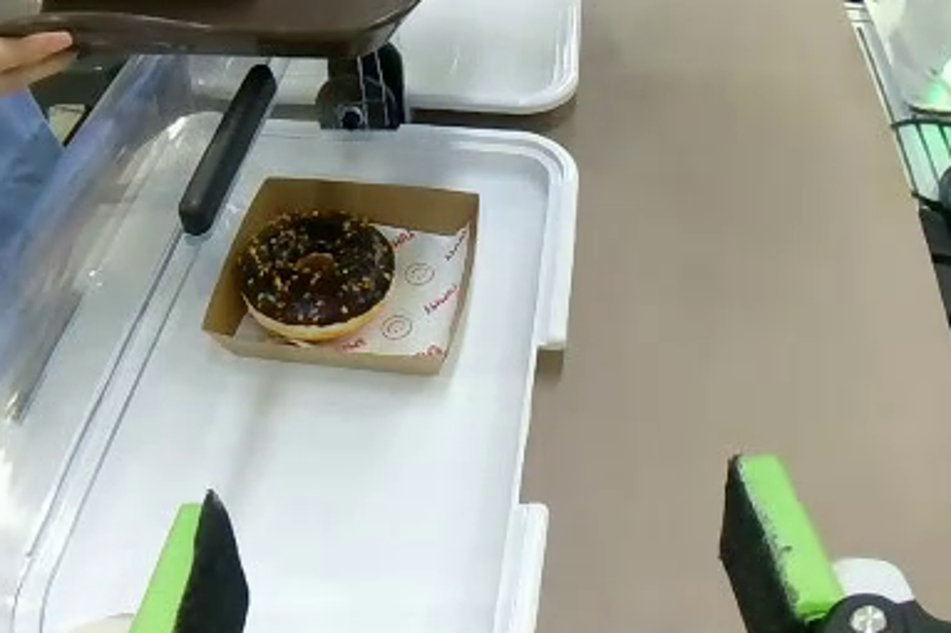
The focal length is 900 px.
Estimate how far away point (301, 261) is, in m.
0.549
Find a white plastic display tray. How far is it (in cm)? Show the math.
Location: (368, 485)
Edges: (80, 446), (518, 487)
Apparent size = √((518 − 80)² + (487 − 446)²) = 440 px
Actual size ≈ 23.8 cm
Distance = focal length × actual size / apparent size = 900 × 23.8 / 440 = 48.7 cm
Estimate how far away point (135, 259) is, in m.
0.579
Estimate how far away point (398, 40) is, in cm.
76.4
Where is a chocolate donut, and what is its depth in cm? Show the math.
Location: (319, 266)
Edges: (242, 276), (393, 276)
Apparent size = 393 − 242 = 151 px
Actual size ≈ 9.3 cm
Distance = focal length × actual size / apparent size = 900 × 9.3 / 151 = 55.4 cm
